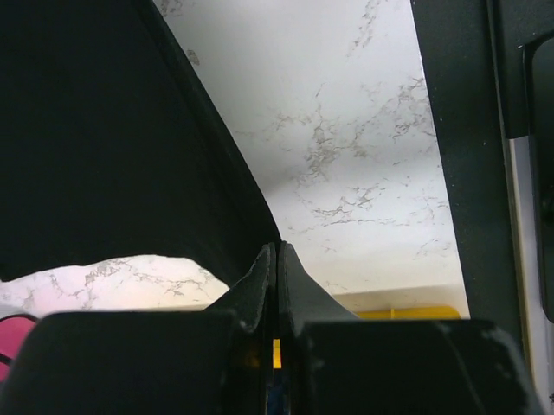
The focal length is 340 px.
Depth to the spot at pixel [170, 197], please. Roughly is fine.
~29 cm
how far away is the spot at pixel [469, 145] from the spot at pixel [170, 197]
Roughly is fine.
~23 cm
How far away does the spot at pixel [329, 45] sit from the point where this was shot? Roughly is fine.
~21 cm
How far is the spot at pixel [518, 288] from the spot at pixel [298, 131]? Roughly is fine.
~20 cm
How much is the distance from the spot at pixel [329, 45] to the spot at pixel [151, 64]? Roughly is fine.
~12 cm
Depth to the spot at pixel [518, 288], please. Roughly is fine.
~25 cm
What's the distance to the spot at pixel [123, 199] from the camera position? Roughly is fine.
~31 cm
